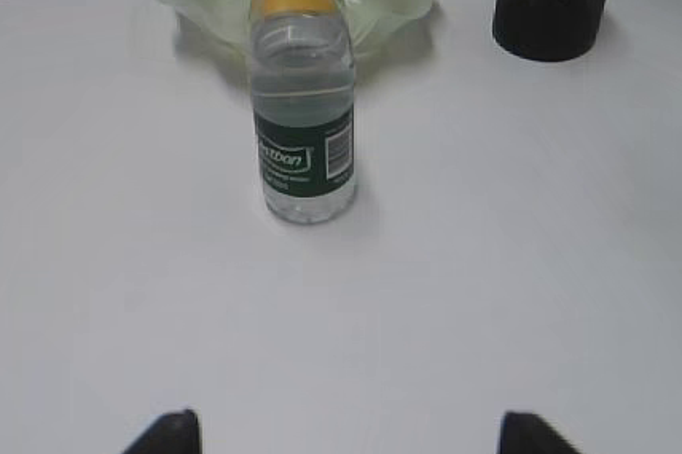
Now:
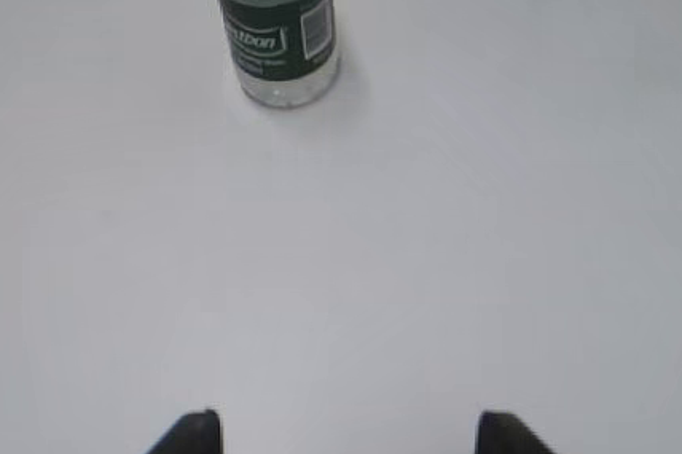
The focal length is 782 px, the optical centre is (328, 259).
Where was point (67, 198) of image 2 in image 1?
[96, 289]
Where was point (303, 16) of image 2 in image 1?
[328, 139]
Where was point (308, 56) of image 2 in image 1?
[329, 176]
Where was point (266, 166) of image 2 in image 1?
[284, 272]
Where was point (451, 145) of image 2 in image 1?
[456, 265]
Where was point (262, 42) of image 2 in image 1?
[289, 159]
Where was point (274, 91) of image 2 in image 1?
[296, 207]
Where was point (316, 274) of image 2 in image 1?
[323, 372]
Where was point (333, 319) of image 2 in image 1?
[337, 414]
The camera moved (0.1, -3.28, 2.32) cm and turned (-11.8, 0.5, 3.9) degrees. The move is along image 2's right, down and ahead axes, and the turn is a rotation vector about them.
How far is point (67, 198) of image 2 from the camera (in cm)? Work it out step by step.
In image 1: (96, 289)
Lens distortion: small
With the camera's turn undone = (96, 289) rotated by (11.8, -0.5, -3.9) degrees = (83, 143)
Disparity in y = 143 − 198 = -55 px
Pixels from centre = 143 − 259 = -116 px
Depth = (focal length × move down − pixels from centre × move ahead) / disparity = (782 × (-3.28) − (-116) × 2.32) / (-55) = (-2564.96 − (-269.12)) / (-55) = -2295.84 / (-55) = 41.7 cm
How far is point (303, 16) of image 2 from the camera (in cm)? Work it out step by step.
In image 1: (328, 139)
Lens distortion: small
With the camera's turn undone = (328, 139) rotated by (11.8, -0.5, -3.9) degrees = (307, -33)
Disparity in y = -33 − 16 = -49 px
Pixels from centre = -33 − 259 = -292 px
Depth = (focal length × move down − pixels from centre × move ahead) / disparity = (782 × (-3.28) − (-292) × 2.32) / (-49) = (-2564.96 − (-677.44)) / (-49) = -1887.52 / (-49) = 38.5 cm
